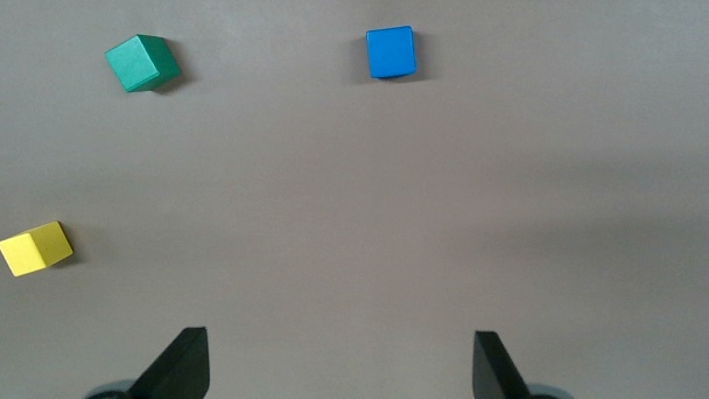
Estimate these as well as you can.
What is the fingertip distance to the blue block at (392, 43) (cm)?
37.5 cm
